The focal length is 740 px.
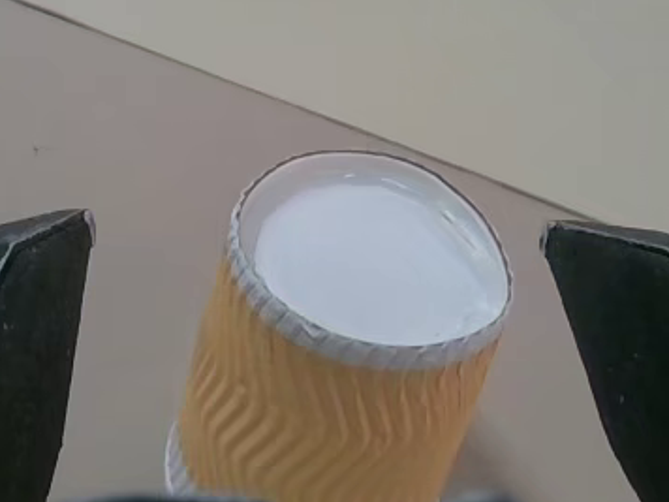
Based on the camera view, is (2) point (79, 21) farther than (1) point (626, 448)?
Yes

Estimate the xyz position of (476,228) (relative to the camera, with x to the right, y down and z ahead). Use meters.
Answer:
(0.026, -0.004, 0.142)

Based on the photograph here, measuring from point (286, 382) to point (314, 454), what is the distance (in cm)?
1.6

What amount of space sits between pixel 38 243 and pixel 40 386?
15mm

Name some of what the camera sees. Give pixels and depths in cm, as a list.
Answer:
- cup [350,333]: 11.5 cm

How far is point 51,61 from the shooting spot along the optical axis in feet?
0.911

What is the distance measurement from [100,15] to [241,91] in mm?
75

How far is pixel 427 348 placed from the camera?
0.118 m

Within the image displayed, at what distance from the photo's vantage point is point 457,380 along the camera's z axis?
0.127m

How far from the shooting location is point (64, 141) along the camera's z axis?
24.6 centimetres

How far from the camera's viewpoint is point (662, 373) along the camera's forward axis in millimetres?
80

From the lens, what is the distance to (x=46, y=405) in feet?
0.251

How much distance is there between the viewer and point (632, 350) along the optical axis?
8.5cm

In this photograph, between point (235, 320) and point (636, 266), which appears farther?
point (235, 320)

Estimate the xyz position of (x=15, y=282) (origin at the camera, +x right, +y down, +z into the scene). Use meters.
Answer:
(-0.031, 0.003, 0.070)

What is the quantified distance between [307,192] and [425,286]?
0.028 m

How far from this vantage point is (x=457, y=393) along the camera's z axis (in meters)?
0.130

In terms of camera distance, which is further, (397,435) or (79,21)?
(79,21)
